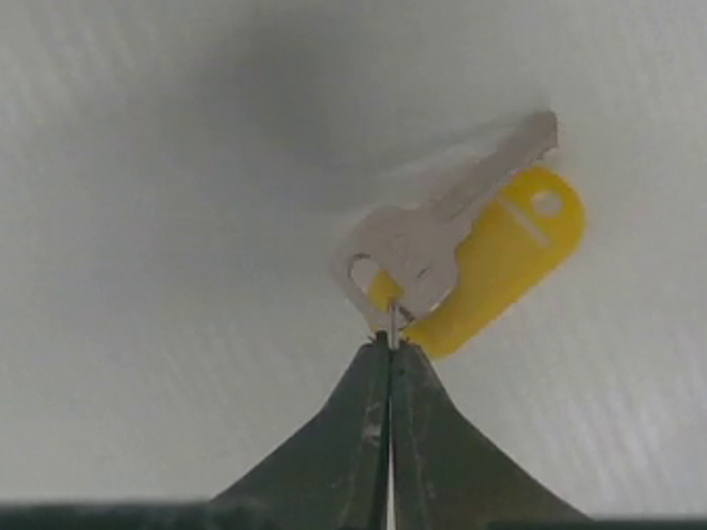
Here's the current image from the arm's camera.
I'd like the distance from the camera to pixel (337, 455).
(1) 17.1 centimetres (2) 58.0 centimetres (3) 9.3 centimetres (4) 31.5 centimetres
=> 3
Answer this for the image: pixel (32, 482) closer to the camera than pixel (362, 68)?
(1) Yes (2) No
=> 2
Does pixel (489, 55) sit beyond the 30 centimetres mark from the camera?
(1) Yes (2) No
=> 2
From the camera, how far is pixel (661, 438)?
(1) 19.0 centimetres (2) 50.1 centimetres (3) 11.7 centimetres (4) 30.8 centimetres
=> 1
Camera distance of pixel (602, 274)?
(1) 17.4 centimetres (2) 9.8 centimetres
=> 1
